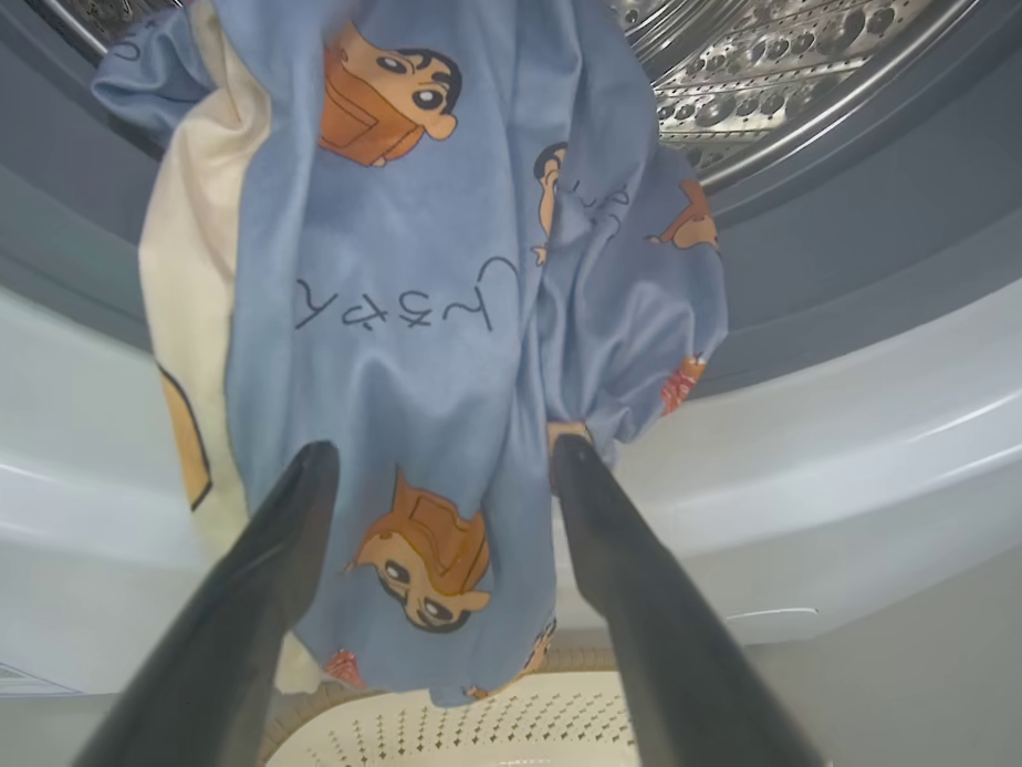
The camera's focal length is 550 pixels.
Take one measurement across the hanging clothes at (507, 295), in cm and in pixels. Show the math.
True span ≈ 14.5 cm
Opposite edges: (164, 375), (716, 248)
Apparent span = sqrt((716 - 164)^2 + (375 - 248)^2) = 566 px
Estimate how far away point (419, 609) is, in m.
0.145
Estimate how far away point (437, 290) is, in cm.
12.3
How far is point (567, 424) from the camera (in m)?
0.127
